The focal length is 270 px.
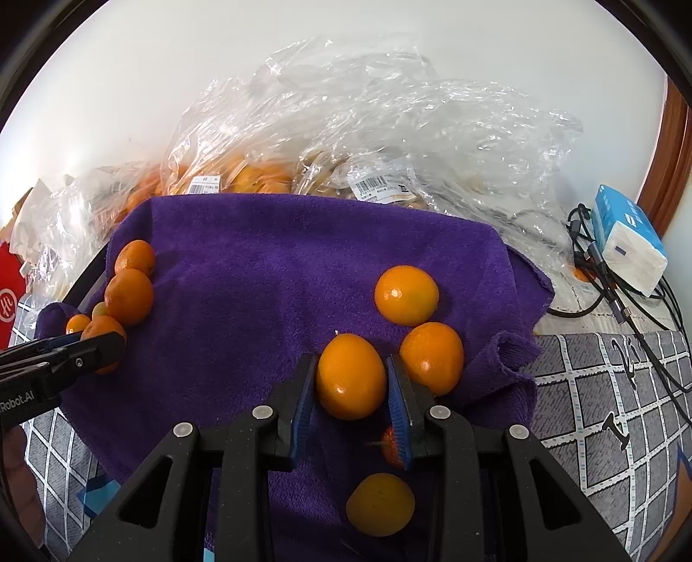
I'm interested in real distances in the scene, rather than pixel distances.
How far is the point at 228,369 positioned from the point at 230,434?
0.075 metres

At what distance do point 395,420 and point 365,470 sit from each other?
36mm

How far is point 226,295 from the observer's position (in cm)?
16.5

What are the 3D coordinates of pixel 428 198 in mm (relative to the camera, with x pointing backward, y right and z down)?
(-189, 59, -73)

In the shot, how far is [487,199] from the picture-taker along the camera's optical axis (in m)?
0.218

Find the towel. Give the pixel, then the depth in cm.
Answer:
(260, 281), 17.2 cm

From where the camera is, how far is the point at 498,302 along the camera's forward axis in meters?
0.123

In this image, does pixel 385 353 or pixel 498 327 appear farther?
pixel 385 353

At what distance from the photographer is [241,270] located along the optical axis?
179 mm

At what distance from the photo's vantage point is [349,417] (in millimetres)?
100

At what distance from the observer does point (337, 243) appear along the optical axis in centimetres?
18.5

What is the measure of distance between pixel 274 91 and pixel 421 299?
0.814ft

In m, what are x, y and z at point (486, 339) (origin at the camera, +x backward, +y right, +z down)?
(-0.114, 0.064, 0.022)

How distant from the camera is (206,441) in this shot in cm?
6.4

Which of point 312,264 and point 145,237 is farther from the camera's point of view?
point 145,237

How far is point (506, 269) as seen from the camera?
0.447 ft

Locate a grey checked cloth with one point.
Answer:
(606,389)

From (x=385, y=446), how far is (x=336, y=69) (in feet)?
1.039

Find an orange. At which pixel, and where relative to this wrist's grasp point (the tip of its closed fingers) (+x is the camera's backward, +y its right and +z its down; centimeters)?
[350, 376], offset (3.0, -0.1, -0.5)

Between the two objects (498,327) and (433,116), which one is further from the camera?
(433,116)
